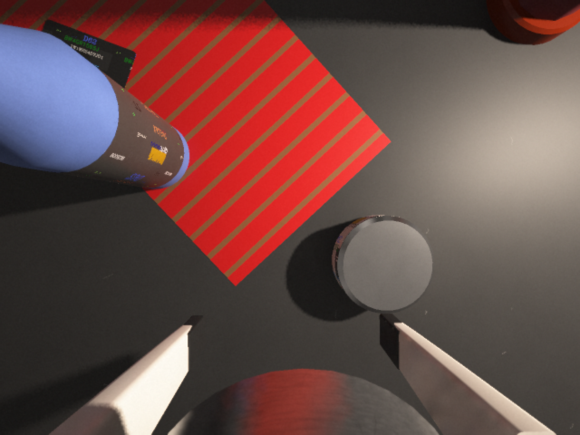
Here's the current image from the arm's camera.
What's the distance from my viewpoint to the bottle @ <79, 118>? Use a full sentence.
The bottle @ <79, 118> sits 12.9cm from the camera.
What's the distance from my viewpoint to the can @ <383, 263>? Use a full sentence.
The can @ <383, 263> sits 24.6cm from the camera.
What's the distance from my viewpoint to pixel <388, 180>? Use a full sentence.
Pixel <388, 180> sits 28.0cm from the camera.
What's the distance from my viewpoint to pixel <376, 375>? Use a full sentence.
Pixel <376, 375> sits 28.4cm from the camera.
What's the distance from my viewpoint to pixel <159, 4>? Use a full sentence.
Pixel <159, 4> sits 26.8cm from the camera.
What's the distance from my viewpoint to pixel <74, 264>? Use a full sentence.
Pixel <74, 264> sits 27.2cm from the camera.
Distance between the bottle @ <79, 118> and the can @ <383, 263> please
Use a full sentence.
The direct distance between the bottle @ <79, 118> and the can @ <383, 263> works out to 22.5cm.
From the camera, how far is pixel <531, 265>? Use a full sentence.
By my estimate, pixel <531, 265> is 28.6cm from the camera.
